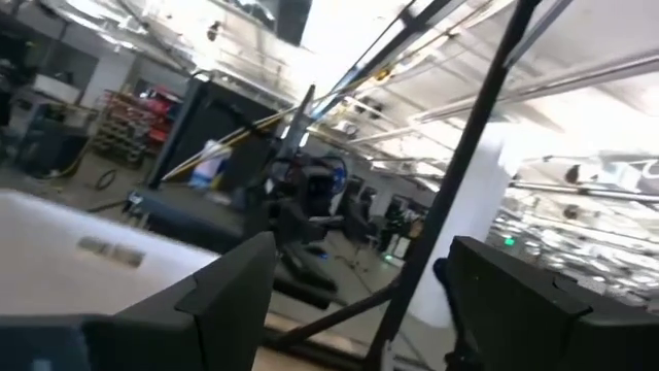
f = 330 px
1. What's the straight distance from pixel (203, 141) over to pixel (259, 261) in m? Leave out the unit.
1.10
2. what is distance of pixel (535, 314) to the camera
[m] Leave out the unit.
0.07
3. Pick the nearer of pixel (375, 340) and pixel (189, 53).
pixel (375, 340)
4. Okay, how far behind pixel (259, 261) does pixel (75, 71) sit in m? Leave out the unit.
3.50
5. What's the camera's distance to pixel (135, 89) in m? Leave out the unit.
3.77
